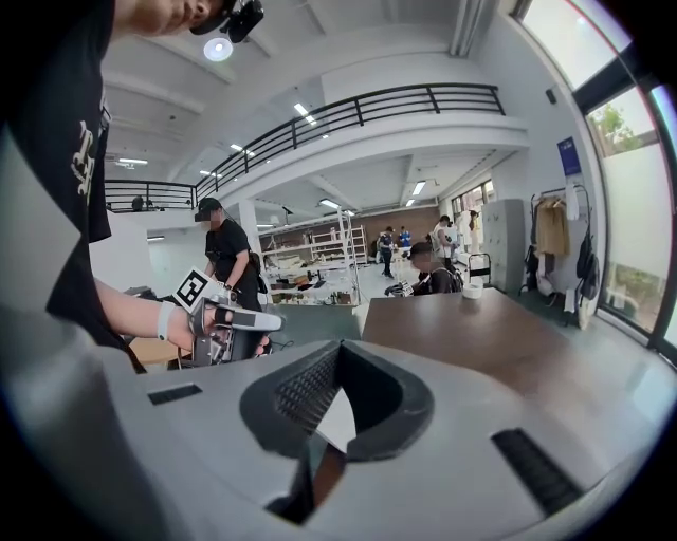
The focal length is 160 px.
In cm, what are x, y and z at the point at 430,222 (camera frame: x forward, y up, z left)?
(533.3, 157.4, -328.3)

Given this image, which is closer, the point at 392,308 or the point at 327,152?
the point at 392,308

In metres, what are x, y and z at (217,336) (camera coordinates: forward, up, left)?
(0.214, -0.119, 0.205)

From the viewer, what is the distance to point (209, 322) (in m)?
0.20

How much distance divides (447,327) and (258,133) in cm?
772.8

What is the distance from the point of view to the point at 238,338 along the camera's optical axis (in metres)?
0.24

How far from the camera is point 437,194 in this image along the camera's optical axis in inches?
195.12

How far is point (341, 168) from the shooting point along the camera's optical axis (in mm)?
2464

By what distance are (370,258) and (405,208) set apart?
2311mm

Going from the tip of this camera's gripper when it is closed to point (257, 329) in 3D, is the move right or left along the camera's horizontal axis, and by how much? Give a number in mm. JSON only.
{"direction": "left", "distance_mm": 123}

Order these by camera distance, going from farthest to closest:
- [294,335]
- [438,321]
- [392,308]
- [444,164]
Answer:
[444,164] → [294,335] → [392,308] → [438,321]

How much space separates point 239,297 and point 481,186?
580.5cm

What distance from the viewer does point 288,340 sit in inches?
76.78

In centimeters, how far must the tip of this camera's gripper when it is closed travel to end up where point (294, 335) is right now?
225.9

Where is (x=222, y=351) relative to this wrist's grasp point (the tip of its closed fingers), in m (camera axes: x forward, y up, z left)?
(0.106, -0.092, 0.191)

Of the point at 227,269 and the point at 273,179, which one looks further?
the point at 273,179

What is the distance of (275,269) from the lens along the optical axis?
10.838 ft

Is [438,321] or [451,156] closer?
[438,321]

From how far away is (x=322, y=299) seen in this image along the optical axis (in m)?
3.36

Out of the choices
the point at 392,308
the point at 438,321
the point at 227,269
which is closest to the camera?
the point at 438,321

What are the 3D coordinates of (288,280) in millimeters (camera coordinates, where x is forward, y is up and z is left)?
(3530, -351, 1194)

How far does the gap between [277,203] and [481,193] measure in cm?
615.1

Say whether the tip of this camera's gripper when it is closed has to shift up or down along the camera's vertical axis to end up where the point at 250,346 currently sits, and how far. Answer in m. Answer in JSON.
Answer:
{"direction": "down", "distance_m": 0.092}

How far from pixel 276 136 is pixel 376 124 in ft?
7.03

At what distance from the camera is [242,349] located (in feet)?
0.80

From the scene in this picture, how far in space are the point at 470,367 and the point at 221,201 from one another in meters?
4.80

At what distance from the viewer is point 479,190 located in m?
3.49
